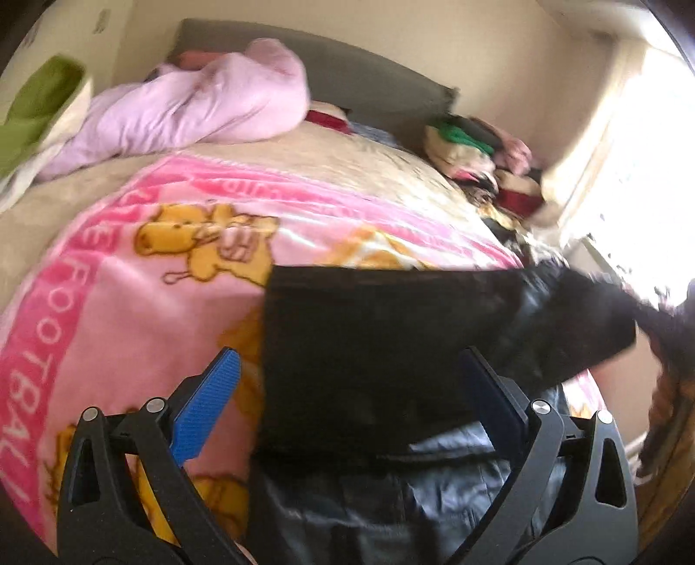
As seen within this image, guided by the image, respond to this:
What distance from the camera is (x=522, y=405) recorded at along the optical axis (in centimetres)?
6.5

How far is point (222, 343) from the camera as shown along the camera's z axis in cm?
23.0

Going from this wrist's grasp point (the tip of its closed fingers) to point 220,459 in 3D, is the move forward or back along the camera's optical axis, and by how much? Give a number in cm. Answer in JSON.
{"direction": "forward", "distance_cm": 2.1}

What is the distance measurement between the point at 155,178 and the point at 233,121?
367 millimetres

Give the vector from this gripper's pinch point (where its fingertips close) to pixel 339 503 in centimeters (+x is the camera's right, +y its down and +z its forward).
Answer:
(-0.5, 13.8, 1.9)

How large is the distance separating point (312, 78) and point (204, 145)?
4.148ft

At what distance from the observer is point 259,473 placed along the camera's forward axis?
0.472 feet

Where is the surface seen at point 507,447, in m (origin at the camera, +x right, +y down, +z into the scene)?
(0.051, 0.054, 0.061)

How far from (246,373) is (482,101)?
2.553 metres

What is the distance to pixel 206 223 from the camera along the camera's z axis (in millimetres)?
353

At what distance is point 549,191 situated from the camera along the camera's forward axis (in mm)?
1453

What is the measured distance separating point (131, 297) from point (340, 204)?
439mm

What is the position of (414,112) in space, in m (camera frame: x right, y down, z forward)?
(0.486, -1.185, 1.630)

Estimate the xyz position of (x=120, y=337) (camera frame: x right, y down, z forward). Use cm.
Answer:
(-21.1, 5.7, 17.9)

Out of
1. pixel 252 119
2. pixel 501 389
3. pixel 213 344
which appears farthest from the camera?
pixel 252 119

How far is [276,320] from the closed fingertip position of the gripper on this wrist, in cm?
12.8

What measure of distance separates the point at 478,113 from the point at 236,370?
2.551 meters

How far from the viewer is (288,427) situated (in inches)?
6.97

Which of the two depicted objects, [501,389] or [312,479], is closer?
[501,389]

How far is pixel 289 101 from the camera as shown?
0.765 metres

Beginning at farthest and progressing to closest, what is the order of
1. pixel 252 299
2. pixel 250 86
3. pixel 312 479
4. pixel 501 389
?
1. pixel 250 86
2. pixel 252 299
3. pixel 312 479
4. pixel 501 389

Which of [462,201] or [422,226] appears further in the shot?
[462,201]

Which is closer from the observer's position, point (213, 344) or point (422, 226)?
point (213, 344)

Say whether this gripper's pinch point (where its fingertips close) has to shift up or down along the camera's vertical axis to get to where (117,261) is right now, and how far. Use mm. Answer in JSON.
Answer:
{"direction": "up", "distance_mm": 52}

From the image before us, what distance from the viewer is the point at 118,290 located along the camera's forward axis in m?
0.207

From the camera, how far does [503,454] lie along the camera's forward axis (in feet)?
0.200
